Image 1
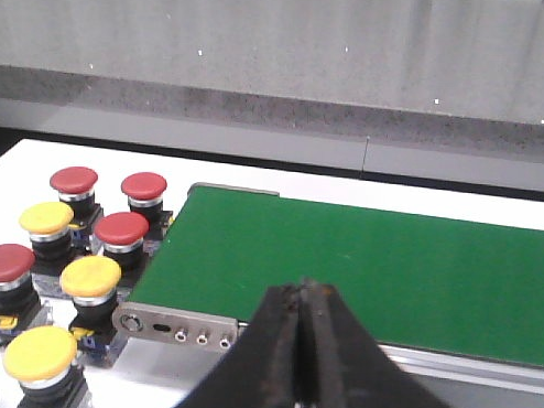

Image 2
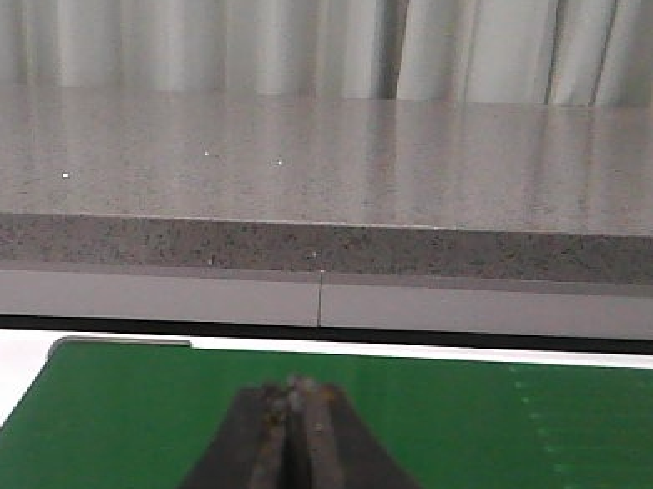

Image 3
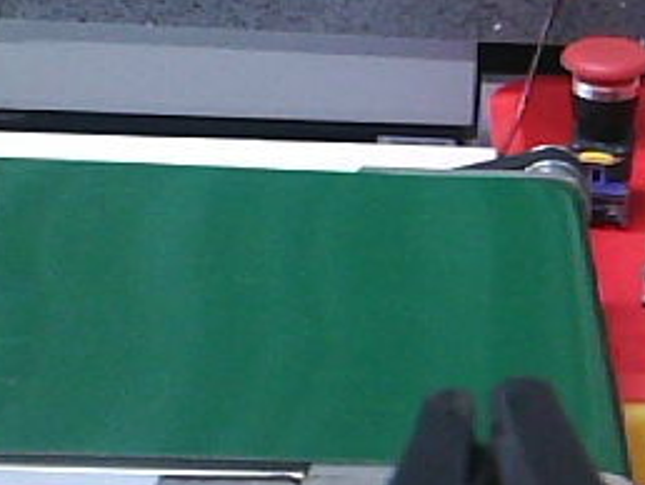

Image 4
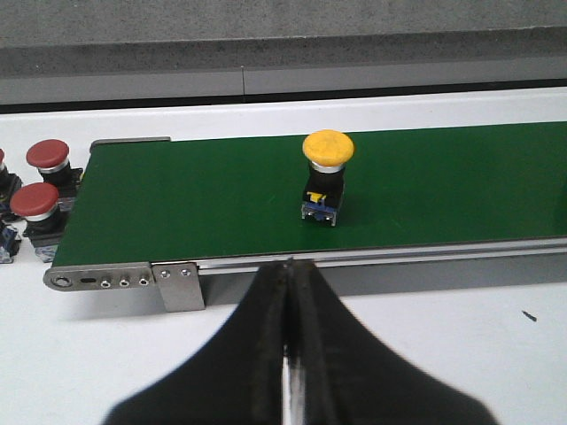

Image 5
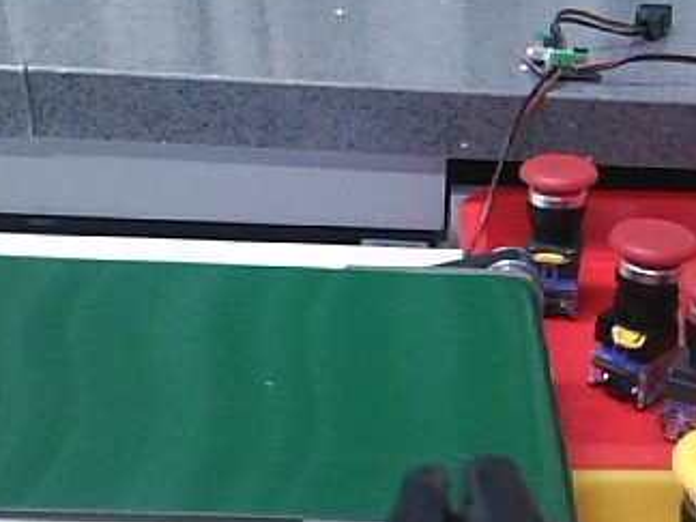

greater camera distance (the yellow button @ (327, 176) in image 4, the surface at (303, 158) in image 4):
The surface at (303, 158) in image 4
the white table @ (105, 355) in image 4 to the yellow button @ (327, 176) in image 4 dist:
231 mm
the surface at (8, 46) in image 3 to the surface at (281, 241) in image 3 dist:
279 mm
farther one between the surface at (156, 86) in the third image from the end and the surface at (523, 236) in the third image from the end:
The surface at (156, 86) in the third image from the end
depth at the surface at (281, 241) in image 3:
380 mm
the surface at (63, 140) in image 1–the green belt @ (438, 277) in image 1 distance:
497 mm
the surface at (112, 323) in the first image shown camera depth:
357 mm
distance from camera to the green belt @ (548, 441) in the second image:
387 mm
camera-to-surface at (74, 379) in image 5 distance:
350 mm
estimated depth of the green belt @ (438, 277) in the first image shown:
385 mm
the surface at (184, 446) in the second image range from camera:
366 mm
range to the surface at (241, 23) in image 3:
569 mm
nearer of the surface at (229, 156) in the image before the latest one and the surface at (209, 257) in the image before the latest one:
The surface at (209, 257) in the image before the latest one
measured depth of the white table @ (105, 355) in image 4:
356 mm
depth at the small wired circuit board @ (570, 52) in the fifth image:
574 mm
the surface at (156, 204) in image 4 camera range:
380 mm
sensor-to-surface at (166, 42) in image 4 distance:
532 mm
